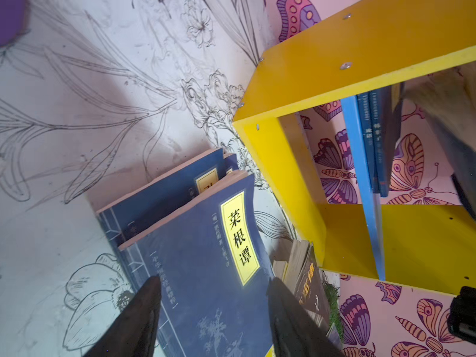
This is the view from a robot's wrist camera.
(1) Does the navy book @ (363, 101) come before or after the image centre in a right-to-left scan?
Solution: Before.
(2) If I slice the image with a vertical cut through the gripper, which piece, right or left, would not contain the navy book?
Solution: Left.
